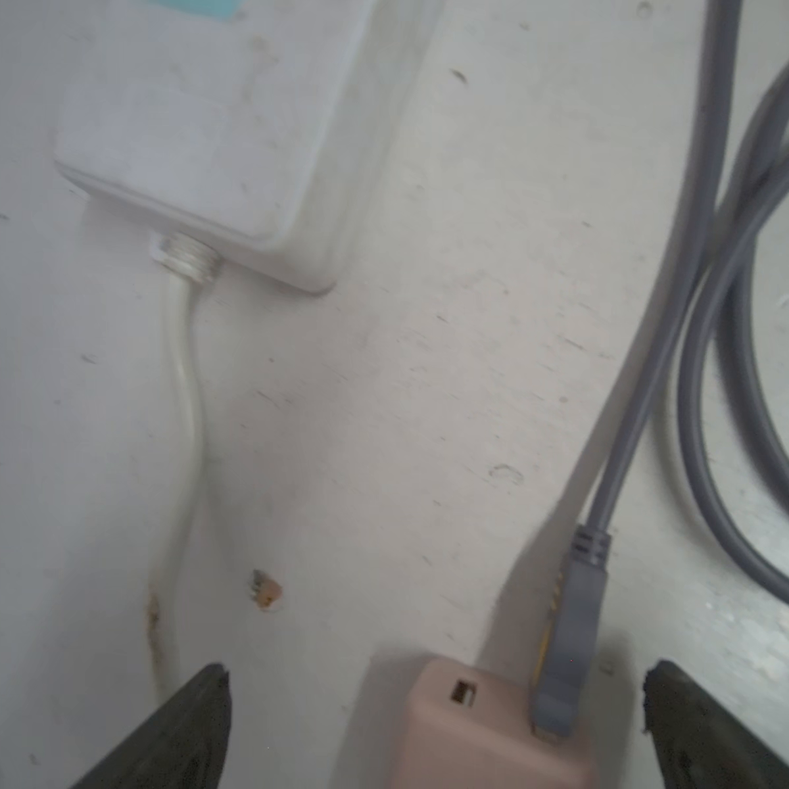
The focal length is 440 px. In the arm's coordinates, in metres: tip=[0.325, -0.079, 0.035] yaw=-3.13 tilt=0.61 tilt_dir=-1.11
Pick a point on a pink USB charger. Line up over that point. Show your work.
Pink USB charger: pixel (473, 738)
Spot straight below the gripper: (444, 635)
Gap right in the picture ≈ 0.011 m
Gap up in the picture ≈ -0.011 m
Picture right, in the arm's axes = (cos(yaw), sin(yaw)) = (cos(-3.13), sin(-3.13)) = (-1.000, -0.012)
Picture up, in the arm's axes = (-sin(yaw), cos(yaw)) = (0.012, -1.000)
Move = gap right · picture right + gap up · picture up = 0.011 · (-1.000, -0.012) + (-0.011) · (0.012, -1.000) = (-0.011, 0.011) m
Target = tip + move = (0.325, -0.079) + (-0.011, 0.011) = (0.314, -0.068) m
Length of the move = √((-0.011)² + 0.011²) = 0.016 m
Already lined up (within 0.02 m)? 0.016 < 0.02, so yes
